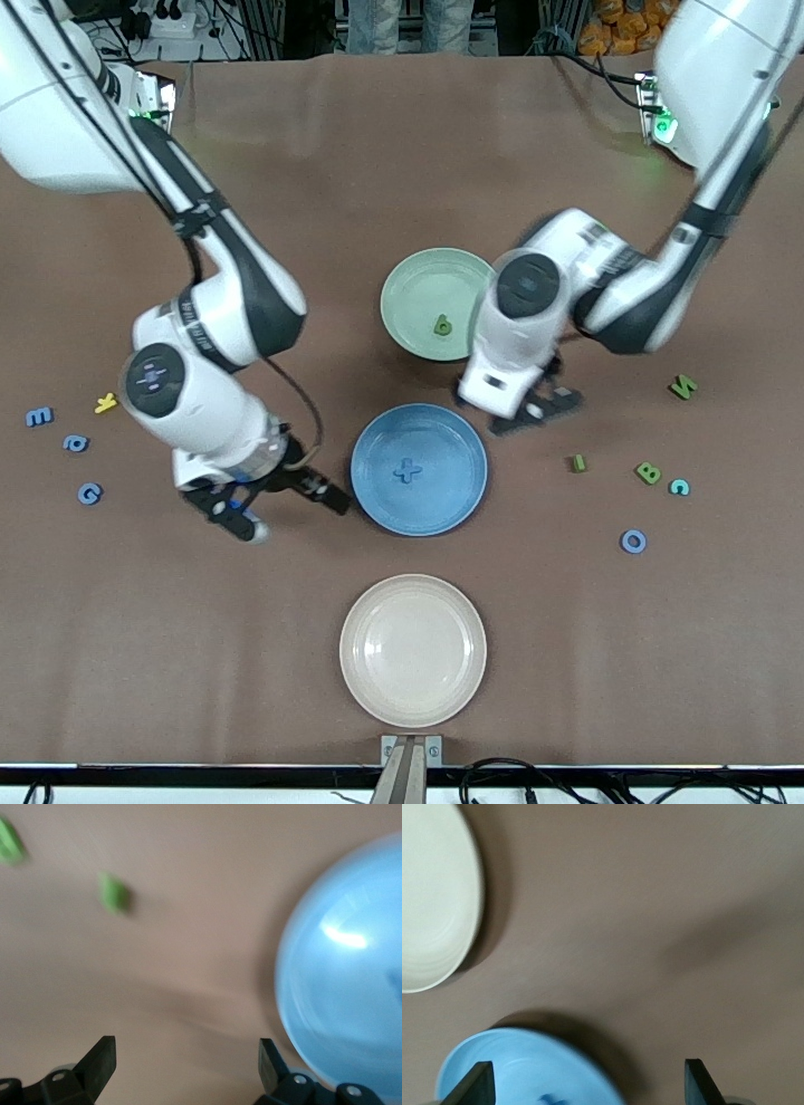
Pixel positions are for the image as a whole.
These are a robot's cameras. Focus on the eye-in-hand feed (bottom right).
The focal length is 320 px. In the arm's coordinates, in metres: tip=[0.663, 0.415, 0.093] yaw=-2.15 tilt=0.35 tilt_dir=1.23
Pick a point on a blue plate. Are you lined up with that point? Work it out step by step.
Blue plate: pixel (501, 1079)
Going straight down, the gripper lands at: (639, 998)
Gap right in the picture ≈ -0.131 m
Gap up in the picture ≈ -0.093 m
Picture right, in the arm's axes = (cos(yaw), sin(yaw)) = (cos(-2.15), sin(-2.15)) = (-0.547, -0.837)
Picture up, in the arm's axes = (-sin(yaw), cos(yaw)) = (0.837, -0.547)
Move = gap right × picture right + gap up × picture up = -0.131 × (-0.547, -0.837) + (-0.093) × (0.837, -0.547) = (-0.006, 0.161) m
Goal = tip + move = (0.663, 0.415) + (-0.006, 0.161) = (0.657, 0.576) m
Distance to move = √((-0.006)² + 0.161²) = 0.161 m
Lined up (within 0.02 m)? 0.161 ≥ 0.02, so no
